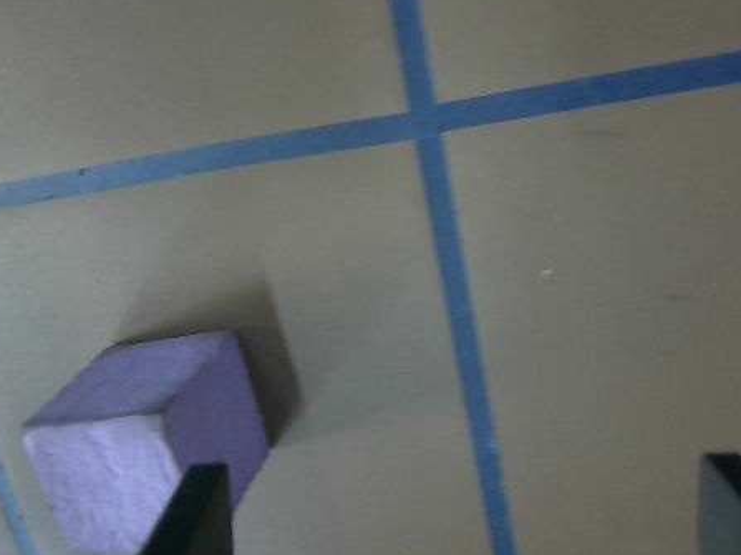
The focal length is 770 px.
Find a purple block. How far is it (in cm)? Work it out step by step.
Pixel: (159, 406)
Edge pixels: (42, 484), (253, 395)
Span in pixels = sqrt((253 - 42)**2 + (484 - 395)**2) = 229 px
True span ~ 7.9 cm
Depth = focal length * true span / span in pixels = 770 * 7.9 / 229 = 26.6 cm
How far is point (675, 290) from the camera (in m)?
0.261
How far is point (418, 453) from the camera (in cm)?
30.8
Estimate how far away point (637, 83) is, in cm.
24.1
